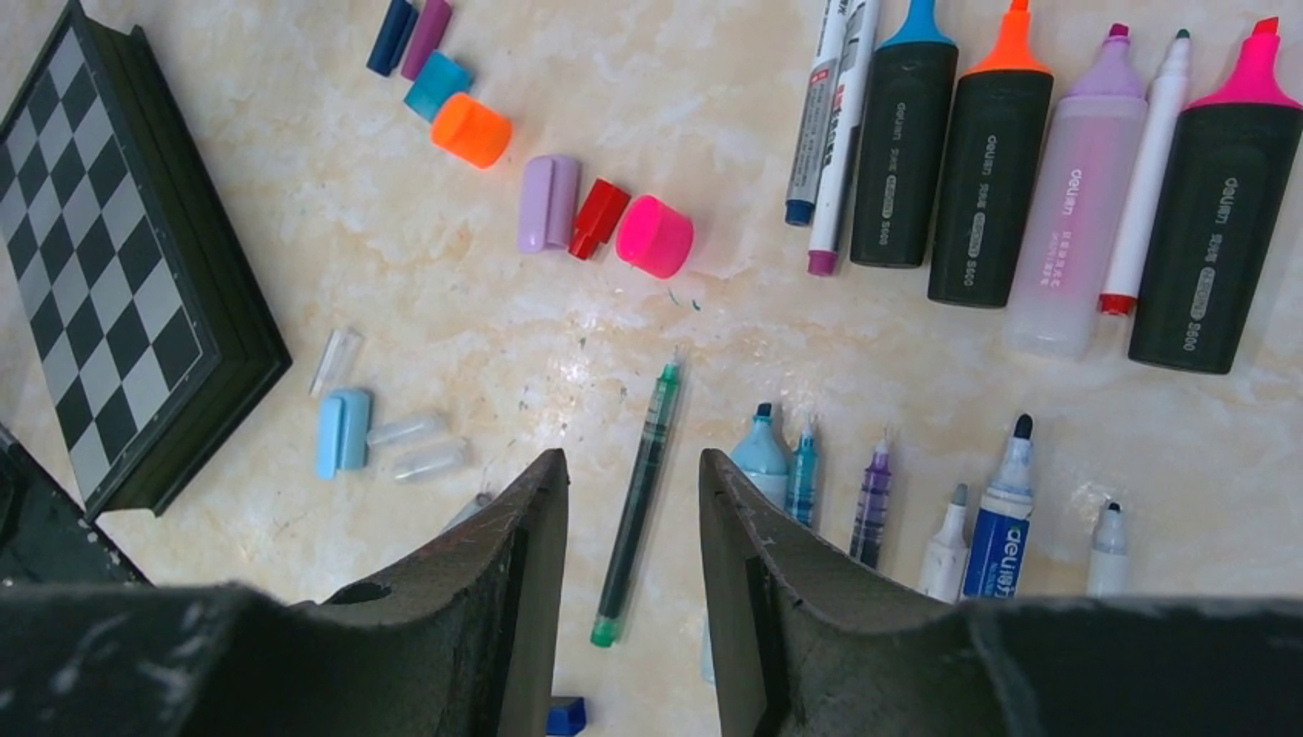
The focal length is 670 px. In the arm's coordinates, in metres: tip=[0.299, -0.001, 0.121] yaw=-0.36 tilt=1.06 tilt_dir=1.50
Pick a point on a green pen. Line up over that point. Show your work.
Green pen: pixel (658, 423)
Spot straight below the gripper: (759, 461)
Offset right in the picture: about -0.043 m
Offset up in the picture: about 0.014 m
Picture right, in the arm's axes = (cos(yaw), sin(yaw)) = (cos(-0.36), sin(-0.36)) = (0.936, -0.352)
Picture up, in the arm's axes = (-sin(yaw), cos(yaw)) = (0.352, 0.936)
Move = offset right * picture right + offset up * picture up = -0.043 * (0.936, -0.352) + 0.014 * (0.352, 0.936) = (-0.035, 0.028) m
New position = tip + move = (0.299, -0.001) + (-0.035, 0.028) = (0.264, 0.027) m
Distance to move = sqrt((-0.035)^2 + 0.028^2) = 0.045 m
Already lined up (within 0.02 m)? 0.045 >= 0.02, so no
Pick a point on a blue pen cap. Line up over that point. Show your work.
Blue pen cap: pixel (446, 80)
Spot straight below the gripper: (759, 461)
Offset right in the picture: about -0.152 m
Offset up in the picture: about 0.180 m
Picture right, in the arm's axes = (cos(yaw), sin(yaw)) = (cos(-0.36), sin(-0.36)) = (0.936, -0.352)
Picture up, in the arm's axes = (-sin(yaw), cos(yaw)) = (0.352, 0.936)
Move = offset right * picture right + offset up * picture up = -0.152 * (0.936, -0.352) + 0.180 * (0.352, 0.936) = (-0.079, 0.222) m
New position = tip + move = (0.299, -0.001) + (-0.079, 0.222) = (0.220, 0.221) m
Distance to move = sqrt((-0.079)^2 + 0.222^2) = 0.236 m
Already lined up (within 0.02 m)? 0.236 >= 0.02, so no
